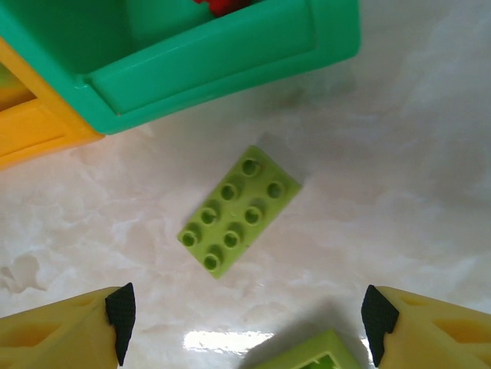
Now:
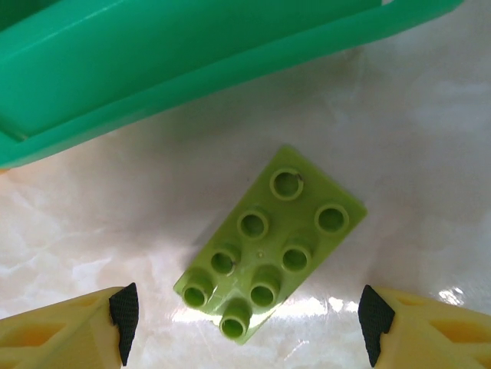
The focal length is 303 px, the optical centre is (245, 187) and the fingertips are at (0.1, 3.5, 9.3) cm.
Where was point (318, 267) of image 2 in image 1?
[268, 226]
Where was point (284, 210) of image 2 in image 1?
[247, 183]
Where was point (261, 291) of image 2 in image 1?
[230, 236]
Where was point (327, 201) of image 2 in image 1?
[272, 178]
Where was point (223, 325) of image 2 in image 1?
[205, 260]
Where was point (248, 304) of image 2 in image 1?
[222, 247]
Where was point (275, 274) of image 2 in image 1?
[240, 227]
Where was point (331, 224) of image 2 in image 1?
[275, 193]
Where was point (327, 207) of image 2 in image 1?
[271, 181]
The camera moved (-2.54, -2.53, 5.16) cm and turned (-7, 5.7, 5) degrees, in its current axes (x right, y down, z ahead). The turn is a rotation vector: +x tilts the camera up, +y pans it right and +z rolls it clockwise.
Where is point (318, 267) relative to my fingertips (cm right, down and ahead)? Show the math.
Match in image 1: (268, 226)
Lens distortion: small
With the camera's turn undone = (268, 226) rotated by (7, -5.7, -5) degrees = (239, 188)
Shift in x = 239 - 318 = -79 px
Pixels from centre = 239 - 245 = -6 px
Depth = (focal length * move right - pixels from centre * move ahead) / shift = (303 * (-2.54) - (-6) * 5.16) / (-79) = (-769.62 - (-30.96)) / (-79) = -738.66 / (-79) = 9.4 cm
Right of the camera = (x - centre x) * depth / focal length = (318 - 245) * 9.4 / 303 = 2.3 cm
Down from the camera = (y - centre y) * depth / focal length = (267 - 187) * 9.4 / 303 = 2.5 cm
From the fingertips = (right, down, depth) - fingertips = (2.3, 2.5, 9.4) - (0.1, 3.5, 9.3) = (2.2, -1.0, 0.1) cm
Would closing now pinch that exact spot? maybe
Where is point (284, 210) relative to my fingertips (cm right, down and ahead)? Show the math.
Match in image 1: (247, 183)
Lens distortion: small
With the camera's turn undone = (247, 183) rotated by (7, -5.7, -5) degrees = (215, 147)
Shift in x = 215 - 284 = -69 px
Pixels from centre = 215 - 245 = -30 px
Depth = (focal length * move right - pixels from centre * move ahead) / shift = (303 * (-2.54) - (-30) * 5.16) / (-69) = (-769.62 - (-154.8)) / (-69) = -614.82 / (-69) = 8.9 cm
Right of the camera = (x - centre x) * depth / focal length = (284 - 245) * 8.9 / 303 = 1.1 cm
Down from the camera = (y - centre y) * depth / focal length = (210 - 187) * 8.9 / 303 = 0.7 cm
From the fingertips = (right, down, depth) - fingertips = (1.1, 0.7, 8.9) - (0.1, 3.5, 9.3) = (1.0, -2.8, -0.4) cm
Would closing now pinch that exact spot? no
